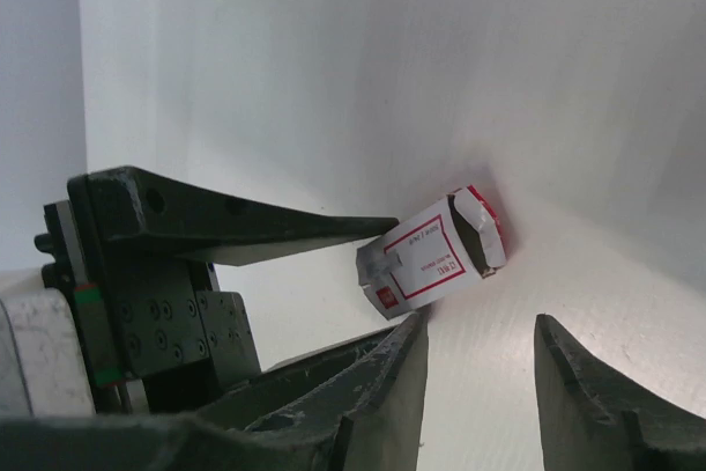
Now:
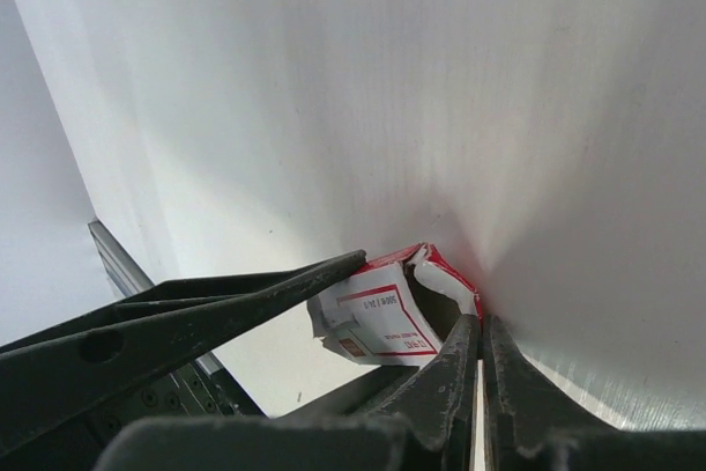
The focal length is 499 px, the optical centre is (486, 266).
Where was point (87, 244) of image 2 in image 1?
hidden
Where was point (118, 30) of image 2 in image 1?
[199, 46]
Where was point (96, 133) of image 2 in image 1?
[128, 137]
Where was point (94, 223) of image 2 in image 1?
hidden
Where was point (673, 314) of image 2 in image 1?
[666, 241]
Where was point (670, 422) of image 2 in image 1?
[658, 331]
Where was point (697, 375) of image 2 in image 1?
[681, 287]
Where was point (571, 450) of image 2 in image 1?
on the gripper
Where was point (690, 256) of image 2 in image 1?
[681, 196]
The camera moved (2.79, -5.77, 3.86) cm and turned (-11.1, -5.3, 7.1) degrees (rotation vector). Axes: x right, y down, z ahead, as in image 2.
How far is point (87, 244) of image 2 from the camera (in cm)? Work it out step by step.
In image 1: hidden, so can't triangulate
Depth by eye ≈ 66.1 cm
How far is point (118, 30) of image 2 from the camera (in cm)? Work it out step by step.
In image 1: (199, 46)
Lens distortion: small
Without the rotation = (199, 46) rotated by (11.1, 5.3, -7.1) degrees = (200, -27)
Parallax in x = 200 - 118 = 82 px
Pixels from centre = 200 - 486 = -286 px
Depth = (focal length × move right - pixels from centre × move ahead) / parallax = (499 × 2.79 - (-286) × 3.86) / 82 = (1392.21 - (-1103.96)) / 82 = 2496.17 / 82 = 30.4 cm
